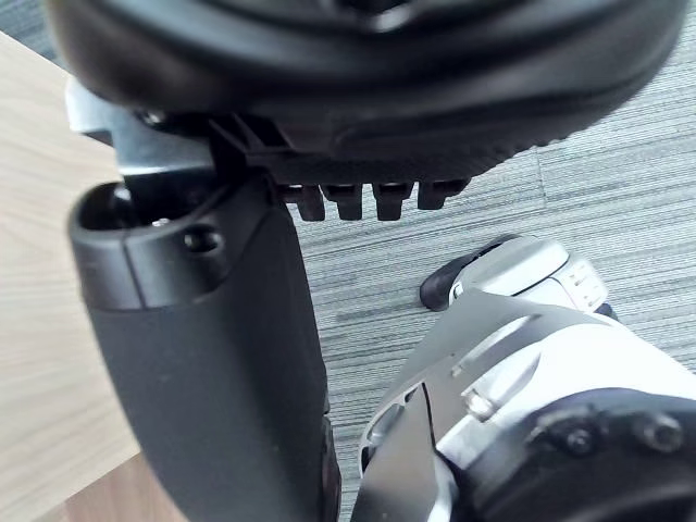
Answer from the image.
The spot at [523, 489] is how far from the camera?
81mm
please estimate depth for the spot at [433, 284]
540mm
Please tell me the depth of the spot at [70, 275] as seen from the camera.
321mm
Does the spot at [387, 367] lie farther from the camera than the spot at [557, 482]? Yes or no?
Yes
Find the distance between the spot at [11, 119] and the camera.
289mm
